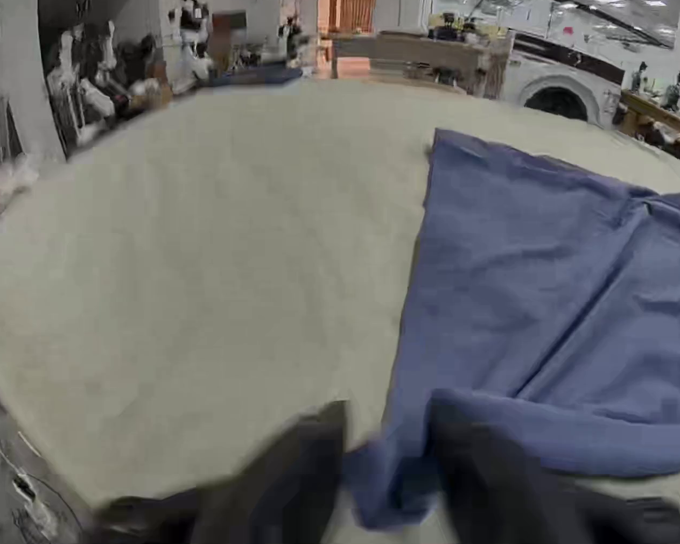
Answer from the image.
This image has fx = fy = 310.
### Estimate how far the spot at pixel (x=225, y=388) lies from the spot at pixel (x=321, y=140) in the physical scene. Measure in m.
A straight line from the spot at pixel (x=321, y=140) to the spot at pixel (x=225, y=388) would be 0.376 m long.

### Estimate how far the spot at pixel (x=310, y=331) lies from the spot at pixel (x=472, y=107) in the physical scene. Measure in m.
A straight line from the spot at pixel (x=472, y=107) to the spot at pixel (x=310, y=331) would be 0.766 m long.

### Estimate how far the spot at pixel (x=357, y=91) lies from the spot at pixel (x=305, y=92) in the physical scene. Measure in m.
A straight line from the spot at pixel (x=305, y=92) to the spot at pixel (x=357, y=91) would be 0.142 m long.

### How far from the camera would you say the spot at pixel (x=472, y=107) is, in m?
The depth of the spot at pixel (x=472, y=107) is 0.680 m.

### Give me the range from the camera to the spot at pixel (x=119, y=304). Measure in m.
The estimated depth of the spot at pixel (x=119, y=304) from the camera is 0.221 m.

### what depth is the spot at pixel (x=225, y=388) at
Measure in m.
Measured from the camera, the spot at pixel (x=225, y=388) is 0.172 m away.

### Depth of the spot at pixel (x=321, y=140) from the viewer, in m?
The camera is separated from the spot at pixel (x=321, y=140) by 0.434 m.

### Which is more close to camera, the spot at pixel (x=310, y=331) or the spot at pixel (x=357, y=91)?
From the camera's viewpoint, the closer of the spot at pixel (x=310, y=331) and the spot at pixel (x=357, y=91) is the spot at pixel (x=310, y=331).

